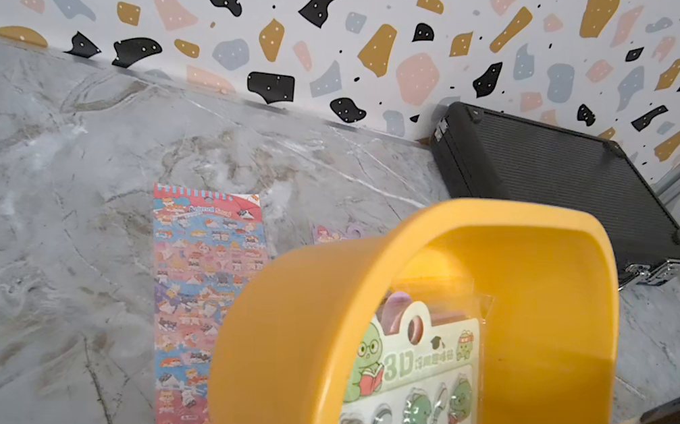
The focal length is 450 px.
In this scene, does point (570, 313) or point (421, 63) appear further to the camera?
point (421, 63)

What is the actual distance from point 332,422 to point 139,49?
1.677ft

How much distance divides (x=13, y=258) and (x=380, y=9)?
41.3 centimetres

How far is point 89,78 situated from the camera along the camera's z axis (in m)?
0.445

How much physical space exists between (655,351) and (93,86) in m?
0.651

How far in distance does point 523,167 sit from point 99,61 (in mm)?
466

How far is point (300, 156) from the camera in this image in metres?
0.494

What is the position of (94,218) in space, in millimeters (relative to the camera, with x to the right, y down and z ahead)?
(-190, 6, 344)

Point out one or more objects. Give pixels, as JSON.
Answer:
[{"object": "yellow box", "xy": [276, 373]}]

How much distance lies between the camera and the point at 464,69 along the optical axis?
596 mm

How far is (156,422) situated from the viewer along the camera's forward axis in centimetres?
26.2

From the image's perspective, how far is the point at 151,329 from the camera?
0.992 ft

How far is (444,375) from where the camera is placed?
155 mm

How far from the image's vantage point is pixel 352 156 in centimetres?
53.1

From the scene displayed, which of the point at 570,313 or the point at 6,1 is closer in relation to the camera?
the point at 570,313

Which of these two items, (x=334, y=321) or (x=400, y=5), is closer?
(x=334, y=321)

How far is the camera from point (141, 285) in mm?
322

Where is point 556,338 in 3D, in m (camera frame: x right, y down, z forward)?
(0.083, 0.047, 0.175)
